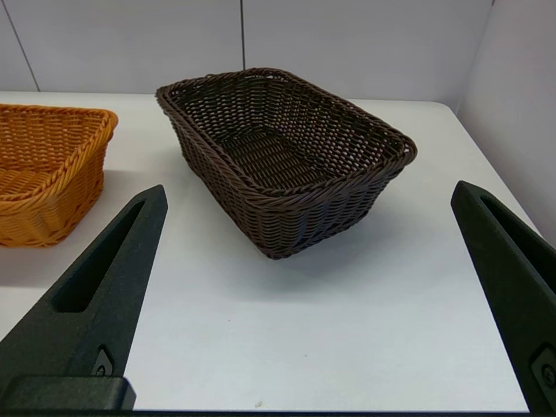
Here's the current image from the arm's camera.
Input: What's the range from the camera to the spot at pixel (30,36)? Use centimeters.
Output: approx. 64.1 cm
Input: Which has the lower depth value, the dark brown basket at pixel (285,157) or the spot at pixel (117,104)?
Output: the dark brown basket at pixel (285,157)
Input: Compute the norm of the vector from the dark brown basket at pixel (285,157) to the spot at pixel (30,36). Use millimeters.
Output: approx. 513 mm
